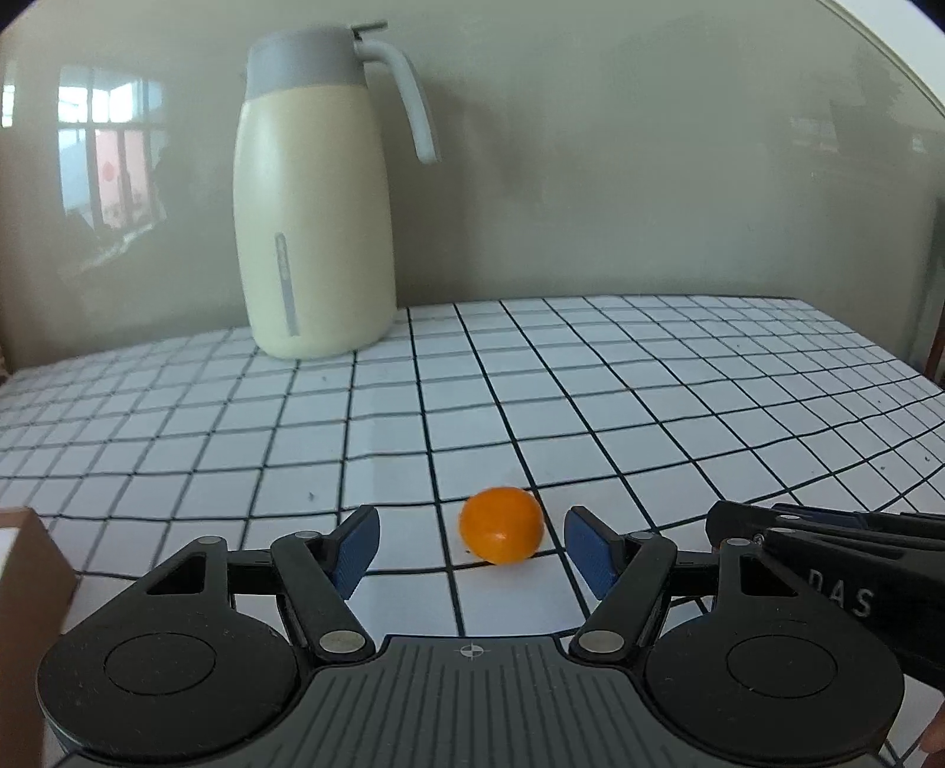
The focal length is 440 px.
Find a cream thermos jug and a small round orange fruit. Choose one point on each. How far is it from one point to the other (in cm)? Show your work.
Cream thermos jug: at (310, 177), depth ≈ 26.6 cm
Small round orange fruit: at (500, 523), depth ≈ 16.1 cm
Offset across the image ≈ 24.1 cm
Depth offset = 26.6 − 16.1 = 10.5 cm
Total distance = √(offset across the image² + depth offset²) = √(24.1² + 10.5²) = 26.3 cm
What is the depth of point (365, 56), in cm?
24.7
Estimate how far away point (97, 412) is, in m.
0.27
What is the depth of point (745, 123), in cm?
39.9
